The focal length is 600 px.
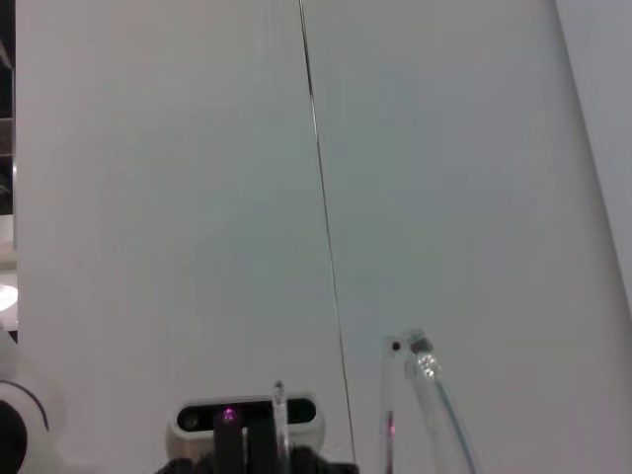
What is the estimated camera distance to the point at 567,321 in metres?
0.72

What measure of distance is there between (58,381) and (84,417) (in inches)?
1.94

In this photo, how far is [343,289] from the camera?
70.9 cm

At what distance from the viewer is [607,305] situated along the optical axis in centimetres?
72.6

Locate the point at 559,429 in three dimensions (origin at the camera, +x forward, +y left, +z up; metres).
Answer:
(0.697, -0.273, -0.220)

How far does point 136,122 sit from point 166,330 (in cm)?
25.4

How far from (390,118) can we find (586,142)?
0.25 m

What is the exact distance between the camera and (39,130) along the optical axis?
2.379 ft

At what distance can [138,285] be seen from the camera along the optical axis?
698 mm

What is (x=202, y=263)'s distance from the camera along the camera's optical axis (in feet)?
2.32

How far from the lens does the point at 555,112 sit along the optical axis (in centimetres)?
76.9

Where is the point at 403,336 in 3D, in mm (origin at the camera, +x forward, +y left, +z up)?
(705, -95, -115)

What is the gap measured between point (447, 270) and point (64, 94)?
1.676 feet

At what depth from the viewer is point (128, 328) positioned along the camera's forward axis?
688 mm

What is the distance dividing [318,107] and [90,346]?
0.39 meters

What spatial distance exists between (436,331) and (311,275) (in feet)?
0.53

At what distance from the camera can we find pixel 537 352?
71.1 centimetres

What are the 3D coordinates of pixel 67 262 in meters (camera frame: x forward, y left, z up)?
(0.699, 0.296, -0.027)
